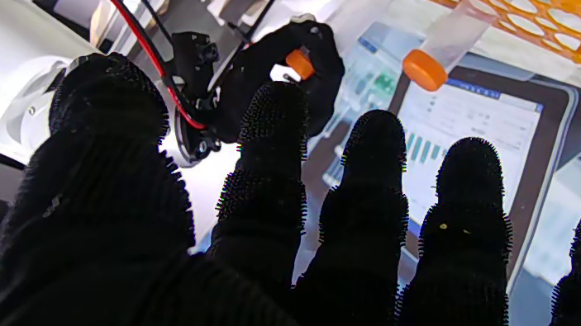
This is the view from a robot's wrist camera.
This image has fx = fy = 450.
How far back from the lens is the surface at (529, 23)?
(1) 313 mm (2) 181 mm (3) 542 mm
1
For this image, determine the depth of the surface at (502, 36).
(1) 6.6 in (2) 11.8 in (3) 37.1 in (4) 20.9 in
4
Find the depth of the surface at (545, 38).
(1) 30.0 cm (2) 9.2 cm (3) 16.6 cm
1
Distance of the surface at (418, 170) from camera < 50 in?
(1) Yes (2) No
1
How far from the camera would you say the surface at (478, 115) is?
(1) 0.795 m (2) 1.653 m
1
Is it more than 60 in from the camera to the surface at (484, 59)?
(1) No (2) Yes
1
